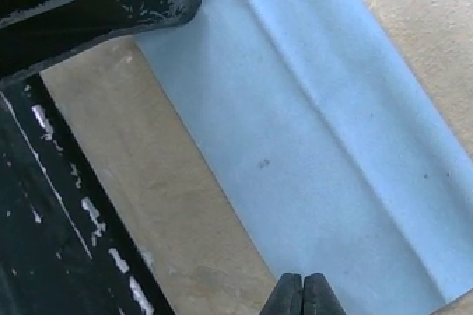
fingertips → the light blue cloth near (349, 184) (cm): 3.5
